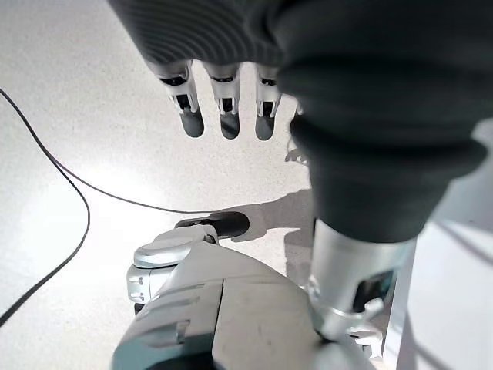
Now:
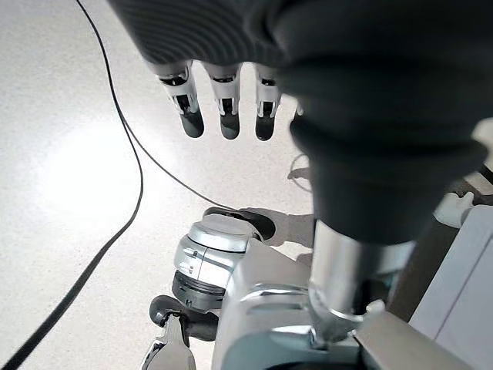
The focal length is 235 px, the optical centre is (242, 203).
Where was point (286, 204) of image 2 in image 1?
[250, 194]
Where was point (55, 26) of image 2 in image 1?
out of view
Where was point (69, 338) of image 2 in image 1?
out of view
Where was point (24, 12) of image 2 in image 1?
out of view
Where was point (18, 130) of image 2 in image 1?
out of view
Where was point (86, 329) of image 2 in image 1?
out of view
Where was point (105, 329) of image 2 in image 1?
out of view
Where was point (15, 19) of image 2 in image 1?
out of view
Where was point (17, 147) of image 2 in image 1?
out of view
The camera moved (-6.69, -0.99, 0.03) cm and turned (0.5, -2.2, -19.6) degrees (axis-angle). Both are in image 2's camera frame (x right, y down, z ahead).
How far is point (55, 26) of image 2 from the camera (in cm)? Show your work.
Match in image 1: out of view, so can't triangulate
Depth ≈ 56.6 cm
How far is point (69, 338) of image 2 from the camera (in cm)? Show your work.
Match in image 1: out of view, so can't triangulate
Depth ≈ 56.5 cm
